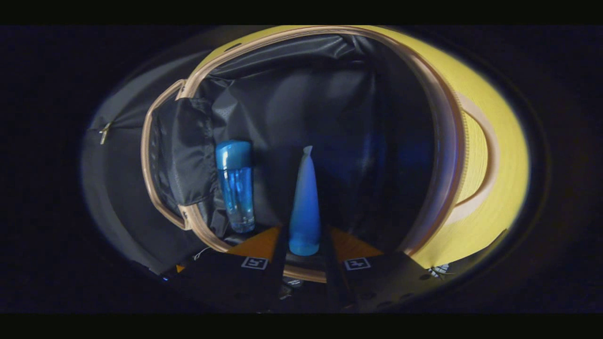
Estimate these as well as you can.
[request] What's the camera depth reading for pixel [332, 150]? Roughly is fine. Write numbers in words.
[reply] One hundred thirty-six millimetres
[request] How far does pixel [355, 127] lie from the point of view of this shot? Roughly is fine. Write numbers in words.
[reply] One hundred twenty-three millimetres
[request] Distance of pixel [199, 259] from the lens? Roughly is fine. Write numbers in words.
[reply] Fifty-eight millimetres
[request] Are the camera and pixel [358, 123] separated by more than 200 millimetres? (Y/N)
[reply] N
